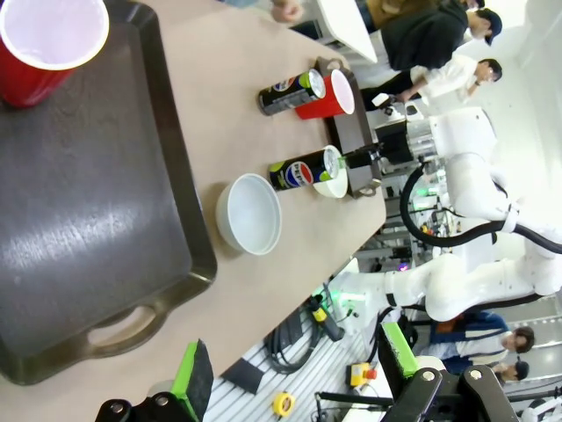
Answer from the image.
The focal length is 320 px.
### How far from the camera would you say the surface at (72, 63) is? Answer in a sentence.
The distance from the camera to the surface at (72, 63) is 18.6 centimetres.

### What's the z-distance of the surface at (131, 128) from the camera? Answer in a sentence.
Seen from the camera, the surface at (131, 128) lies at a depth of 35.2 centimetres.

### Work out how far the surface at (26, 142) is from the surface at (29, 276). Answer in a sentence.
The distance separating the surface at (26, 142) and the surface at (29, 276) is roughly 12.9 centimetres.

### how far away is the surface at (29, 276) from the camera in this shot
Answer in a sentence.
The distance from the camera to the surface at (29, 276) is 23.5 centimetres.

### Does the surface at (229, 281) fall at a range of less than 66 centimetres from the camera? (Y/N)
Y.

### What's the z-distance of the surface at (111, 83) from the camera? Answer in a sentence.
The distance between the lens and the surface at (111, 83) is 32.9 centimetres.

